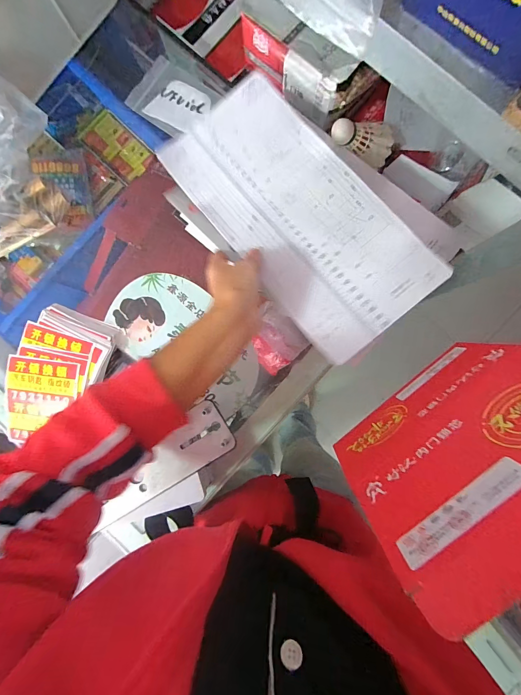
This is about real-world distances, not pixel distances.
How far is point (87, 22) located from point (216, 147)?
258 millimetres

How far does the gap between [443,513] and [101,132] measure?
87.2cm

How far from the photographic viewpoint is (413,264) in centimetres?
34.5

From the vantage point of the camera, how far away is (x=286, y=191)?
37.2 centimetres

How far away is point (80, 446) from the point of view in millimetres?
234

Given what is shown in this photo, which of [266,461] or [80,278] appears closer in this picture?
[80,278]

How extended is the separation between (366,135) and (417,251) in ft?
0.576

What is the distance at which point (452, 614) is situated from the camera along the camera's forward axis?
0.155m

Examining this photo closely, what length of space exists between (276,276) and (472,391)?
213 millimetres

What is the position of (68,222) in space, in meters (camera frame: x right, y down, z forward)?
(-0.395, -0.257, 0.662)

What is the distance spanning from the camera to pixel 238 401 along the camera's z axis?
413 mm

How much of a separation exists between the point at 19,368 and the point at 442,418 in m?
0.479

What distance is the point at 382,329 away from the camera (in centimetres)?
33.5

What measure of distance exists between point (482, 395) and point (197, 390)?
0.743 ft

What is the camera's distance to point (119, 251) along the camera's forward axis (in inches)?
21.87

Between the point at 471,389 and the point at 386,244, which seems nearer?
the point at 471,389

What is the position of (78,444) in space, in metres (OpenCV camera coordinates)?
(-0.132, 0.070, 0.234)

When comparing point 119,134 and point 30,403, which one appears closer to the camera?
point 30,403

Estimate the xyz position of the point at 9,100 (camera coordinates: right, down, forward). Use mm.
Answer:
(-300, -295, 385)

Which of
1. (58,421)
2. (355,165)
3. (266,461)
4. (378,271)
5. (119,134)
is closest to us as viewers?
(58,421)

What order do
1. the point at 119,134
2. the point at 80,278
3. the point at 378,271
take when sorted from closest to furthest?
the point at 378,271, the point at 80,278, the point at 119,134

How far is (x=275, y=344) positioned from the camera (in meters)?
0.541

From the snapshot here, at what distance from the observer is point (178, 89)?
0.427m
